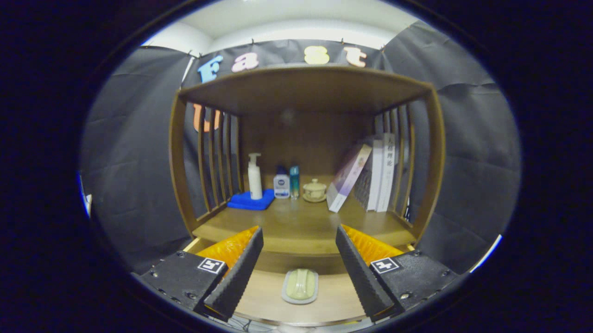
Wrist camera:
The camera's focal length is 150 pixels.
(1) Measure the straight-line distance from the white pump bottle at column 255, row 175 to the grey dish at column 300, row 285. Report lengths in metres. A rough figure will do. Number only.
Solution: 0.42
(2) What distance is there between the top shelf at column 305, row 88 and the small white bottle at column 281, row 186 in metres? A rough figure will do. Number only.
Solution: 0.39
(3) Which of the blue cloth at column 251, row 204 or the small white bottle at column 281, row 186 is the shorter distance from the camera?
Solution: blue cloth
